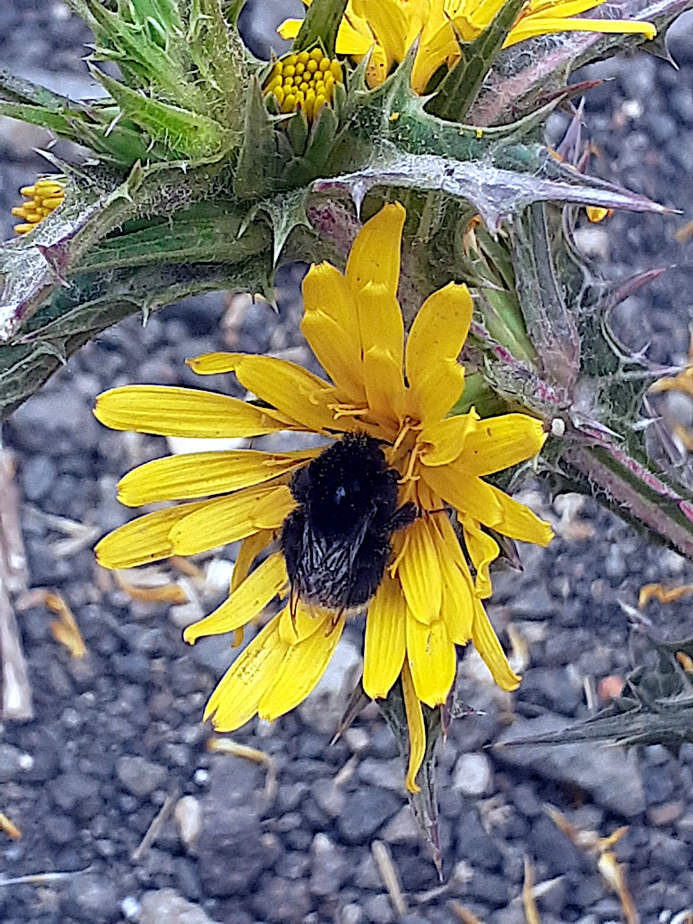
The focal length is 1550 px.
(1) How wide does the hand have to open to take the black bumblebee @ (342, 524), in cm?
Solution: 1.0 centimetres.
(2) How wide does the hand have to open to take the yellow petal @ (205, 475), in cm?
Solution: 0.4 centimetres.
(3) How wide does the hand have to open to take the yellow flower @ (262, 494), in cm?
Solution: 4.9 centimetres.
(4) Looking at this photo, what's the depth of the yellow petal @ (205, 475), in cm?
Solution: 14.1 centimetres.
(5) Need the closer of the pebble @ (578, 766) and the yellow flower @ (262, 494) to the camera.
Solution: The yellow flower.
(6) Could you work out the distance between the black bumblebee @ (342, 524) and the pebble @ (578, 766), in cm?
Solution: 8.3 centimetres.
